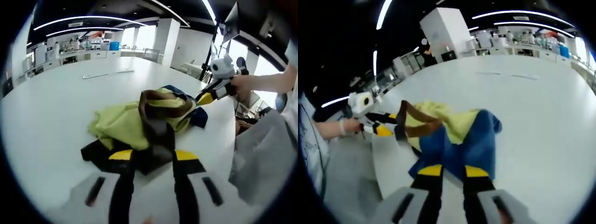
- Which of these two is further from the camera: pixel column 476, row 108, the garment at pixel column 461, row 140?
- Pixel column 476, row 108.
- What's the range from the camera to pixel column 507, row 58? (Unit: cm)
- 52.9 centimetres.
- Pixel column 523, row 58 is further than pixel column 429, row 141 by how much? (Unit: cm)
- 32.4 centimetres.
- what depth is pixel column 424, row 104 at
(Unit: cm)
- 28.2 centimetres.
